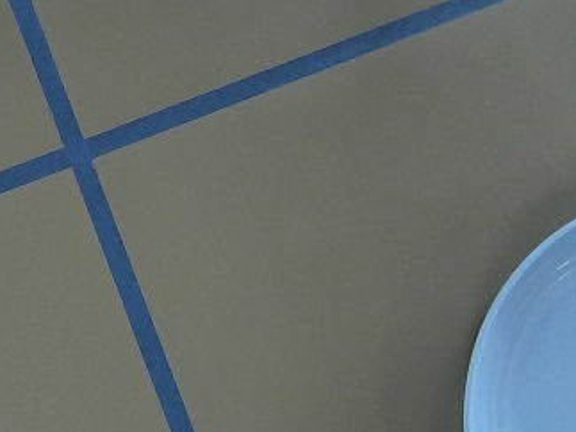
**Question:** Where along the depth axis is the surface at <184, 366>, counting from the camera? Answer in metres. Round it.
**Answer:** 0.38 m

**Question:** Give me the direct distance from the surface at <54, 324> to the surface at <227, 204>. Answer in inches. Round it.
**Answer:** 4 in

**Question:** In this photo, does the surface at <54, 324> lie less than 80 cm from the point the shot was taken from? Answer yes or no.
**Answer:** yes

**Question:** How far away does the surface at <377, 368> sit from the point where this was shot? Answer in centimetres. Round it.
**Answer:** 39 cm

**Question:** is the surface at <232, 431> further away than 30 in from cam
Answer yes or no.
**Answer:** no

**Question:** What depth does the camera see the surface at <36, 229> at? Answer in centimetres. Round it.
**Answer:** 37 cm

